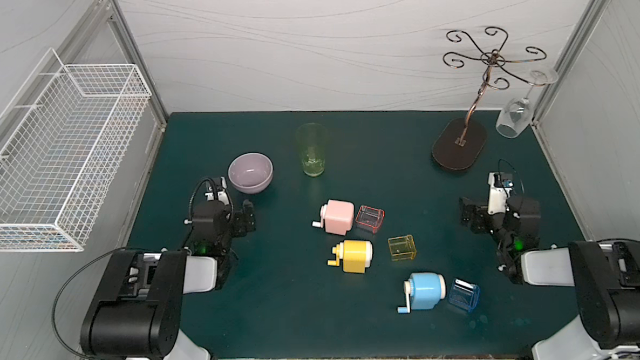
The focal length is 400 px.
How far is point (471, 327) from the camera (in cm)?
84.0
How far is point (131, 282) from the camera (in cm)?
52.1
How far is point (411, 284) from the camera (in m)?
0.823
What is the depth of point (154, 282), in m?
0.488
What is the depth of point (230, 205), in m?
0.807
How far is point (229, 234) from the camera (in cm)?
82.2
